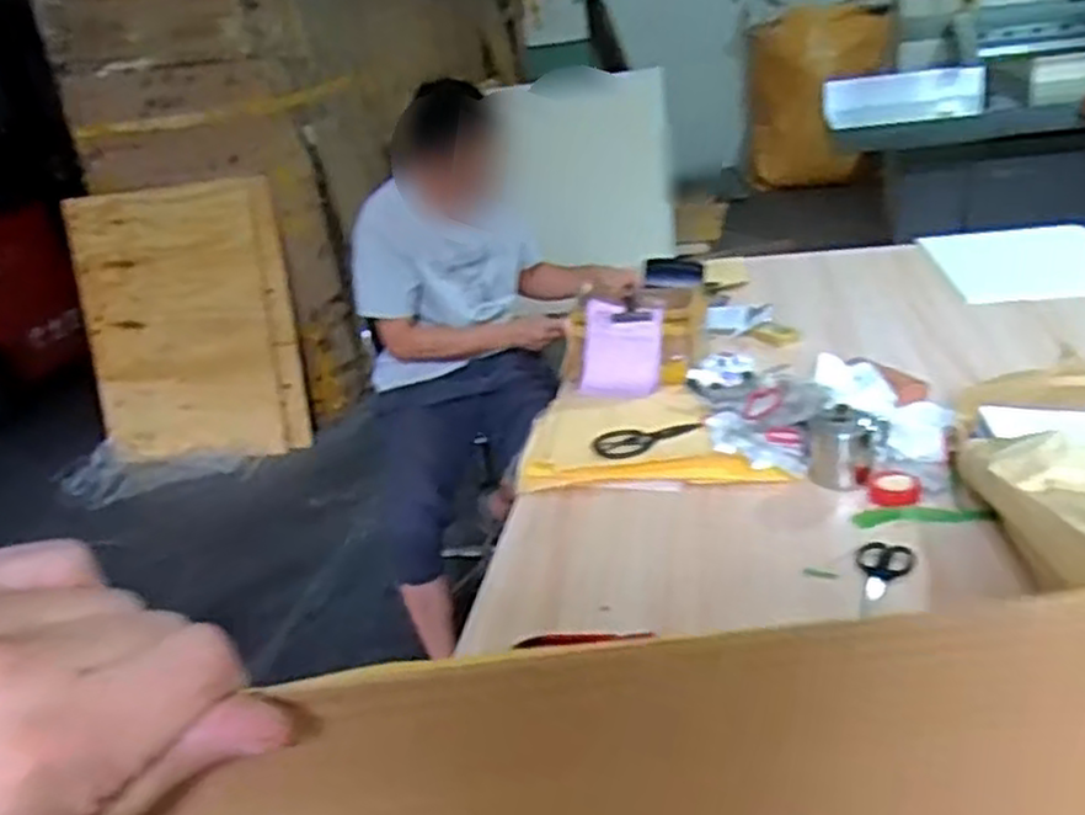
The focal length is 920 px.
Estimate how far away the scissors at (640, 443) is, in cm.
140.7
